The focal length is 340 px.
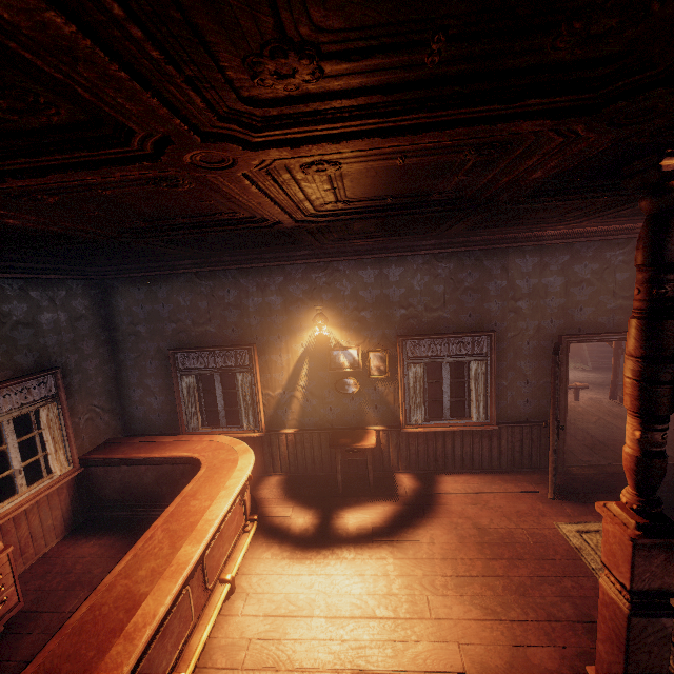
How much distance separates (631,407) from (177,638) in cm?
397

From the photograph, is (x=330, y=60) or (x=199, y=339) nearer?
(x=330, y=60)

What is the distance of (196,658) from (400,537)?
2.55 meters

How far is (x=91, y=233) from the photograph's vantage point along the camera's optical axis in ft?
9.55

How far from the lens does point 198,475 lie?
4508 millimetres

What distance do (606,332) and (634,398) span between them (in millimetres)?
4026

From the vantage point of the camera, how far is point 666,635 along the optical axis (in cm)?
226

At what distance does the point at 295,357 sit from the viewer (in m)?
5.86

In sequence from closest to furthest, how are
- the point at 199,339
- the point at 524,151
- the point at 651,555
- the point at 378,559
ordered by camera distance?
the point at 524,151
the point at 651,555
the point at 378,559
the point at 199,339

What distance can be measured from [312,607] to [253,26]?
4.56 metres

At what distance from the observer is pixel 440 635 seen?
3.21 m

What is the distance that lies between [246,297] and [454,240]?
11.5 feet

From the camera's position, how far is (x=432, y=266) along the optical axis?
5438 millimetres

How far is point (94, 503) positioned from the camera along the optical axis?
542 centimetres

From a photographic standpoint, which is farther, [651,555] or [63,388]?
[63,388]

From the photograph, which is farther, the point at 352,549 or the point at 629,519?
the point at 352,549

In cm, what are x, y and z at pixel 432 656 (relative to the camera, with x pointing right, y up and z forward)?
(85, -286, 302)

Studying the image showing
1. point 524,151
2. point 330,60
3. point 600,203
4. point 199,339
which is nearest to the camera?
point 330,60

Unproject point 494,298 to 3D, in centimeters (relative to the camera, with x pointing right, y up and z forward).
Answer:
(254, 62, 543)

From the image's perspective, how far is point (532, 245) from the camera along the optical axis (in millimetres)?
5195

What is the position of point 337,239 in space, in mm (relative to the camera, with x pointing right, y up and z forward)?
(7, 1276, 4414)

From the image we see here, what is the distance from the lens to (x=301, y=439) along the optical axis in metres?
6.04

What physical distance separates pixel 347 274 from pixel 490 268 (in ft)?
7.50
